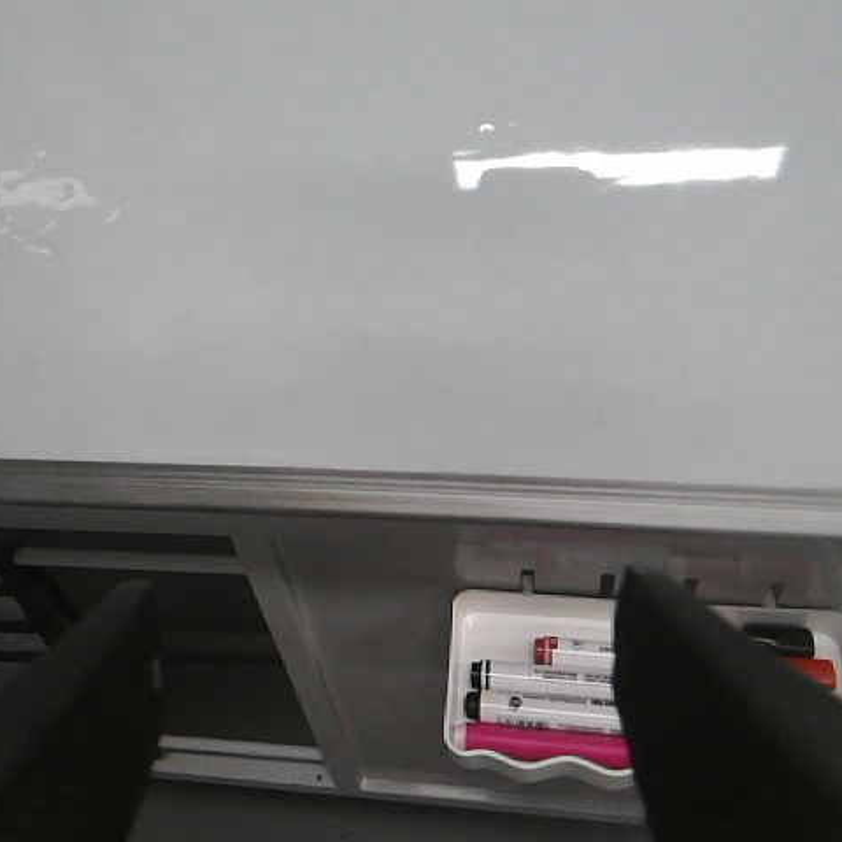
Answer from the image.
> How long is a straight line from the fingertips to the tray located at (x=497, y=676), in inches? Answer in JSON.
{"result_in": 13.4}
